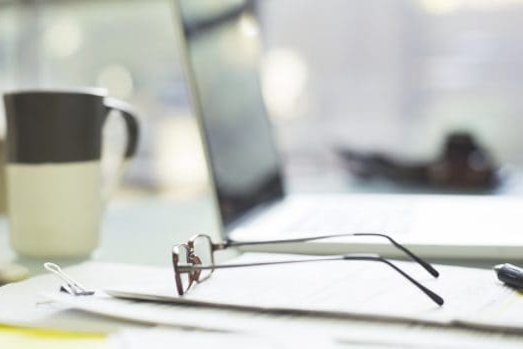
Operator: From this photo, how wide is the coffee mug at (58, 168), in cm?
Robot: 7.8cm
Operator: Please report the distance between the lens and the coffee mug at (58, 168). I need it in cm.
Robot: 78.1cm
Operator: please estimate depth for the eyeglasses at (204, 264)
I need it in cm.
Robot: 64.4cm
